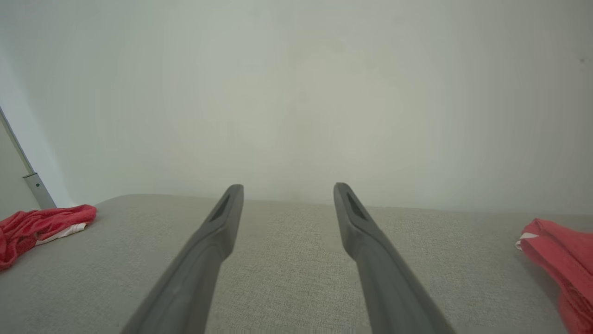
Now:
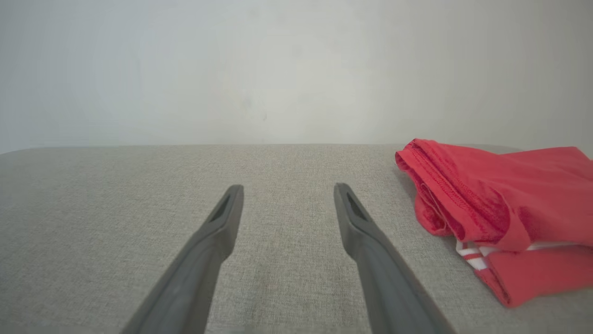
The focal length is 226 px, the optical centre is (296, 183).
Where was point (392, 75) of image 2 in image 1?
[484, 134]
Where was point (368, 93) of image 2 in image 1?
[456, 153]
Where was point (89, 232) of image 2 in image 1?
[216, 306]
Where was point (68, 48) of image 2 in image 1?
[180, 121]
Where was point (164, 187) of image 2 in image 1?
[273, 259]
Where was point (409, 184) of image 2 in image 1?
[540, 273]
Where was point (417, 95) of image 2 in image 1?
[514, 153]
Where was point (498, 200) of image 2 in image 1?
out of view
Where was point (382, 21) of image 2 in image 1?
[471, 84]
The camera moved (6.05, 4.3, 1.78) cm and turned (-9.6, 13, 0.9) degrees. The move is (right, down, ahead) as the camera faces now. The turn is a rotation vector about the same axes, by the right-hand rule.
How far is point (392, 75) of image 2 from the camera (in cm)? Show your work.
In image 1: (484, 134)
Lens distortion: small
With the camera's turn undone = (484, 134) rotated by (9.6, -13, -0.9) degrees = (415, 100)
Parallax in y = 100 - 75 = 25 px
Pixels from centre = 100 - 183 = -83 px
Depth = (focal length * move down - pixels from centre * move ahead) / parallax = (226 * 4.3 - (-83) * 1.78) / 25 = (971.8 - (-147.74)) / 25 = 1119.54 / 25 = 44.8 cm
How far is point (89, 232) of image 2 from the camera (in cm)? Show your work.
In image 1: (216, 306)
Lens distortion: too large to triangulate
Depth by eye ≈ 20.0 cm
